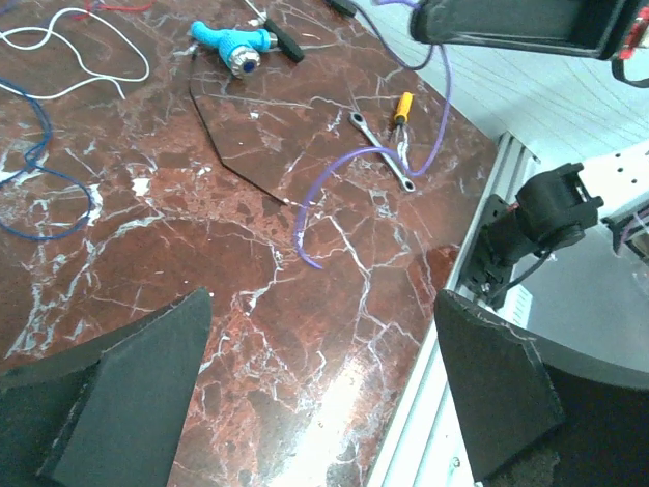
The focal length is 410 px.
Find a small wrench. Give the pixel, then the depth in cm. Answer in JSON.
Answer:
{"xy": [393, 166], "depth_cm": 55.1}

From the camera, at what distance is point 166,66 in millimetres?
454

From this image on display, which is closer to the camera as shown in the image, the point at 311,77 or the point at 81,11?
the point at 81,11

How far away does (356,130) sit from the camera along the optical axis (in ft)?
1.833

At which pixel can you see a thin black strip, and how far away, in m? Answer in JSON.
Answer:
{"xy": [223, 163], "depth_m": 0.430}

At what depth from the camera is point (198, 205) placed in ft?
1.288

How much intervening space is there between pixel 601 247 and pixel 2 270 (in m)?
0.850

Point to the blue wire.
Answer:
[90,206]

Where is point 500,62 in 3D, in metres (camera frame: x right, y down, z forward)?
(0.305, -0.314, 0.700)

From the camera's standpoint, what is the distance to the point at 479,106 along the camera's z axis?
0.763 metres

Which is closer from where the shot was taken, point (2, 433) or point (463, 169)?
point (2, 433)

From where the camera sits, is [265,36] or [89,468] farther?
[265,36]

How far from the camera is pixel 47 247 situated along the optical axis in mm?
314

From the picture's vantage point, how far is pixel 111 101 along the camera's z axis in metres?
0.402

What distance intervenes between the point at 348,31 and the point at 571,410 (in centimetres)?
71.3

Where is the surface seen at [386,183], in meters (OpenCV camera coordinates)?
(0.081, -0.078, 0.536)

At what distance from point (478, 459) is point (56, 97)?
1.446 feet

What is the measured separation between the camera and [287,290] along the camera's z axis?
0.395m

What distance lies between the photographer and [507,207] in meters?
0.625

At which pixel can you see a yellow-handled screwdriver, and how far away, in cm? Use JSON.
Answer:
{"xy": [403, 105], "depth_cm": 61.5}

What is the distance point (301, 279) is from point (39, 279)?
0.718 ft
